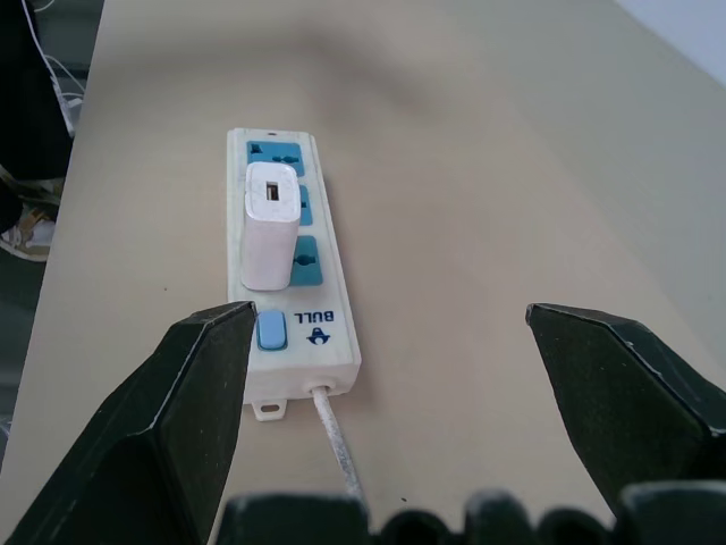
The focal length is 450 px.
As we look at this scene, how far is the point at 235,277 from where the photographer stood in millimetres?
218

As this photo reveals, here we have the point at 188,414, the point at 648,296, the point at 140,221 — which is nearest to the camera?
the point at 188,414

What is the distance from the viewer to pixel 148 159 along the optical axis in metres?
0.302

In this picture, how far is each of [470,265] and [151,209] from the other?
0.211 m

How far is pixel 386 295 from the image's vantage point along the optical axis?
274 millimetres

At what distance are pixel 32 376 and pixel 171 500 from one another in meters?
0.183

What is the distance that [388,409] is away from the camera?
0.227 m

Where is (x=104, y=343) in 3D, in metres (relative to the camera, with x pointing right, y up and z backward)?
(-0.123, -0.035, -0.215)

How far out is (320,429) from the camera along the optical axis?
21.3 centimetres

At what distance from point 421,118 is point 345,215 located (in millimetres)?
165

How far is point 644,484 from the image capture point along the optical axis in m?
0.068

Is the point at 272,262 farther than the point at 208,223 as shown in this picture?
No

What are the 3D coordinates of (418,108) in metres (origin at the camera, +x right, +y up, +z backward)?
(0.058, 0.158, -0.430)

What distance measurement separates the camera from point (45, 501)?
51mm

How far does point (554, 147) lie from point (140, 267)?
15.50 inches

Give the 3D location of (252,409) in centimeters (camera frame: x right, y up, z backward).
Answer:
(-5.0, -6.5, -21.2)

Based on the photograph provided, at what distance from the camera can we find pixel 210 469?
72 millimetres

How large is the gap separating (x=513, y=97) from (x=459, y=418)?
0.392 metres

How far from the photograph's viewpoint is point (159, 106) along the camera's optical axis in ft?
1.118

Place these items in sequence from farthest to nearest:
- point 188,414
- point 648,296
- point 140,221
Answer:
point 648,296, point 140,221, point 188,414

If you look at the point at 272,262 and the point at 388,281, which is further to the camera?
the point at 388,281

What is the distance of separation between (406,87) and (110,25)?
279mm
